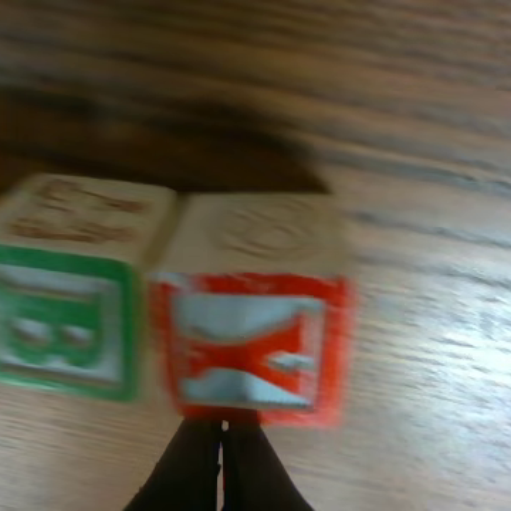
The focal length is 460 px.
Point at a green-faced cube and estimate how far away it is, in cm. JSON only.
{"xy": [60, 247], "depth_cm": 6.9}
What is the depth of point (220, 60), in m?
0.082
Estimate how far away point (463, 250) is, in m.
0.093
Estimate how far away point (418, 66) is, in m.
0.079
